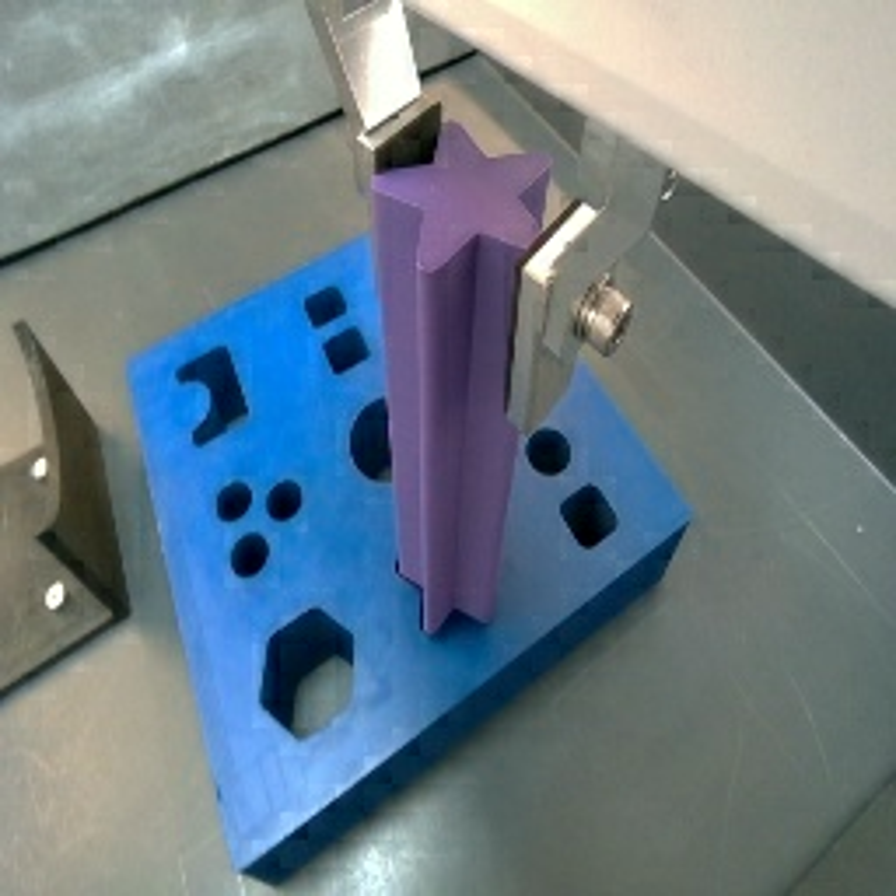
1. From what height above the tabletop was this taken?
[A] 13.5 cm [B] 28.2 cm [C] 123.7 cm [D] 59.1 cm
B
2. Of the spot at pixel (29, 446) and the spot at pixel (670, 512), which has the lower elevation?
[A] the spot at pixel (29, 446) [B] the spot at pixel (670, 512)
A
